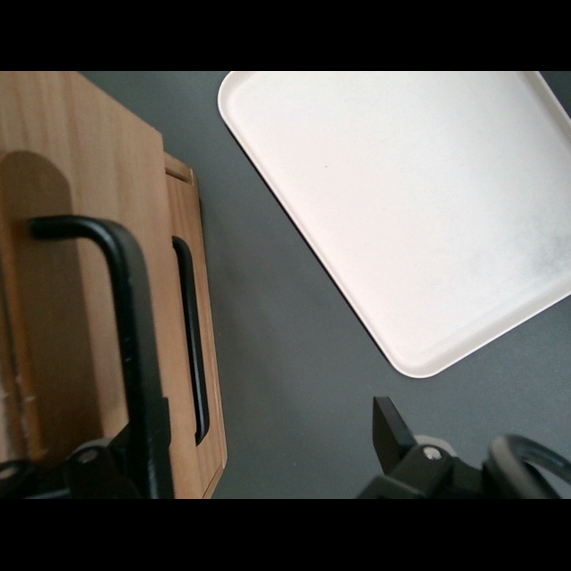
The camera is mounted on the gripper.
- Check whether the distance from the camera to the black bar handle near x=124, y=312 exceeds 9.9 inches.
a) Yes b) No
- b)
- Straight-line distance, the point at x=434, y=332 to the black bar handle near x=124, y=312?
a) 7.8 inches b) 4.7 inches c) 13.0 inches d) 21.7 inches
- c)
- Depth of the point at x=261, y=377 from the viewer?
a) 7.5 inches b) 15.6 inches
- b)
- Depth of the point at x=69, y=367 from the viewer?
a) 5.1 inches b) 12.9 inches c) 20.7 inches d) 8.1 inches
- a)
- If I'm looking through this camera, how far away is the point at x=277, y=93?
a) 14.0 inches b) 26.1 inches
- a)
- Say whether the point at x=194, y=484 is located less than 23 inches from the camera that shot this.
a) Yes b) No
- a)
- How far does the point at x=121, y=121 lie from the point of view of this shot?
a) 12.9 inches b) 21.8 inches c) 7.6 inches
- c)
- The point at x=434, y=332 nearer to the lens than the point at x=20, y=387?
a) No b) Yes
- a)
